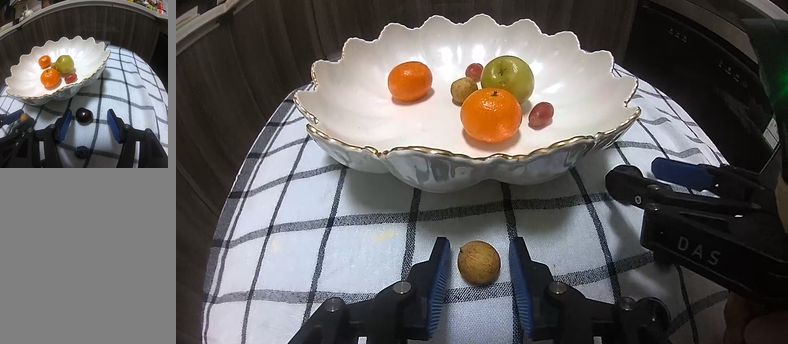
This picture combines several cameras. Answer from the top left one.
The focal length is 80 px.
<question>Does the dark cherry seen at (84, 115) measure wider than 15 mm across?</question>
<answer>yes</answer>
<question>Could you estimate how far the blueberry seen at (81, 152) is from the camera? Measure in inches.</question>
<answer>~3.3 in</answer>
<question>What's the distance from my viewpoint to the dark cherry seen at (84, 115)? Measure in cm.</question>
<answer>~11.7 cm</answer>
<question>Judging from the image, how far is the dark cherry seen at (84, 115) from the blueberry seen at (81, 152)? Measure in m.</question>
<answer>~0.056 m</answer>
